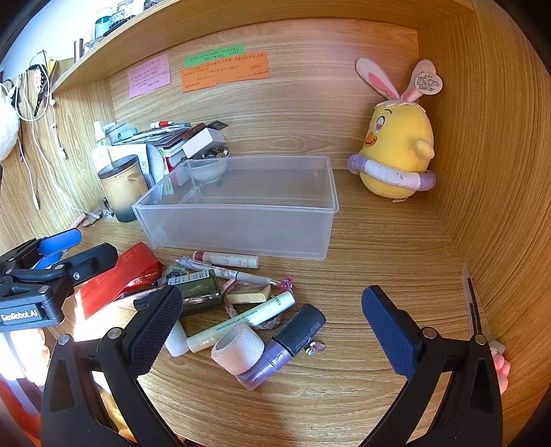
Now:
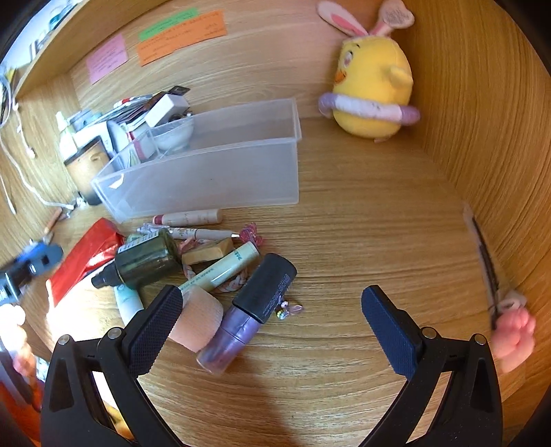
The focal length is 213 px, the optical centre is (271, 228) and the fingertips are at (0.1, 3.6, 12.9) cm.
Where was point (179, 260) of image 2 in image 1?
[223, 298]
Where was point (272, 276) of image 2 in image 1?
[306, 321]
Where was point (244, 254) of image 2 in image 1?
[284, 302]
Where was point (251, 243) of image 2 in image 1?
[290, 293]
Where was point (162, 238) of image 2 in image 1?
[213, 280]
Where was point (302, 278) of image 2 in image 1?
[326, 323]
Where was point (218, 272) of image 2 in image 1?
[261, 314]
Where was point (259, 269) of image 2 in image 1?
[297, 315]
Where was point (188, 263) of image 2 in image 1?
[231, 302]
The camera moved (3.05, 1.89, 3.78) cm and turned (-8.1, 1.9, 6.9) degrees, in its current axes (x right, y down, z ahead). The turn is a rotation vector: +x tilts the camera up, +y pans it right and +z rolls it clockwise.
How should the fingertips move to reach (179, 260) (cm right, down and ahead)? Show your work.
In image 1: (223, 298)
Lens distortion: too large to triangulate
Depth by eye ≈ 16.8 cm
Right of the camera ≈ -7.8 cm
Down from the camera ≈ 2.7 cm
Offset = (right, down, depth) - fingertips = (-7.8, 2.7, 16.8) - (0.1, 3.6, 12.9) = (-7.9, -0.9, 3.9) cm
If I closed now, would that point be between the fingertips? no
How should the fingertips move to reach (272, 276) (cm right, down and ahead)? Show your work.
In image 1: (306, 321)
Lens distortion: too large to triangulate
Depth by eye ≈ 13.3 cm
Right of the camera = (x - centre x) · depth / focal length = (272 - 271) · 13.3 / 213 = 0.1 cm
Down from the camera = (y - centre y) · depth / focal length = (276 - 228) · 13.3 / 213 = 3.0 cm
Offset = (right, down, depth) - fingertips = (0.1, 3.0, 13.3) - (0.1, 3.6, 12.9) = (0.0, -0.6, 0.4) cm
If I closed now, would that point be between the fingertips? maybe
